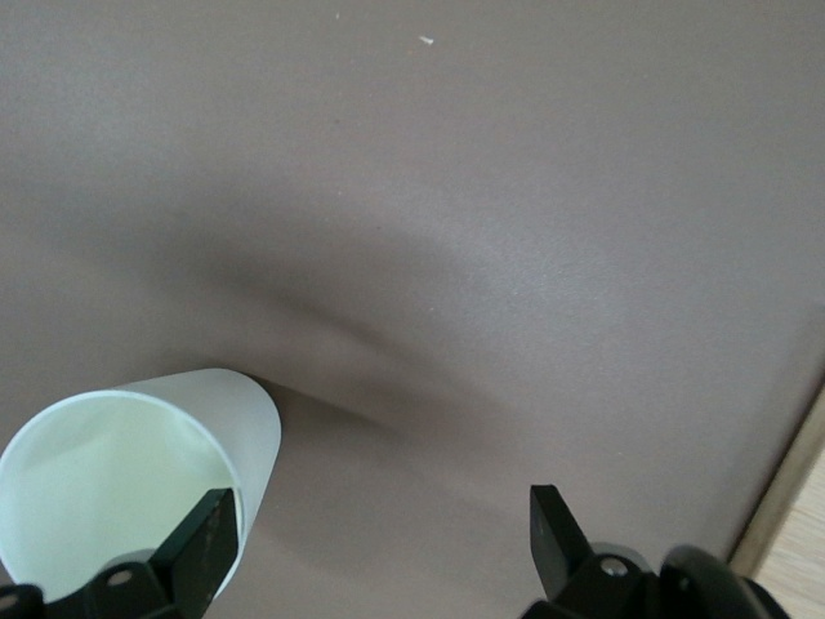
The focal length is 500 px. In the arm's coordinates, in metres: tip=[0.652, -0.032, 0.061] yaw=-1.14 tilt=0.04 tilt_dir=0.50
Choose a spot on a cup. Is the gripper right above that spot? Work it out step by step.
Cup: pixel (107, 470)
Where the gripper would land: (390, 432)
Error right in the image ≈ -0.108 m
Error up in the image ≈ -0.002 m
Image right, in the arm's axes = (cos(yaw), sin(yaw)) = (cos(-1.14), sin(-1.14)) = (0.418, -0.909)
Image up, in the arm's axes = (-sin(yaw), cos(yaw)) = (0.909, 0.418)
Move = error right · image right + error up · image up = -0.108 · (0.418, -0.909) + (-0.002) · (0.909, 0.418) = (-0.047, 0.097) m
New position = tip + move = (0.652, -0.032) + (-0.047, 0.097) = (0.605, 0.065) m
Length of the move = √((-0.047)² + 0.097²) = 0.108 m
Lined up (within 0.02 m)? 0.108 ≥ 0.02, so no
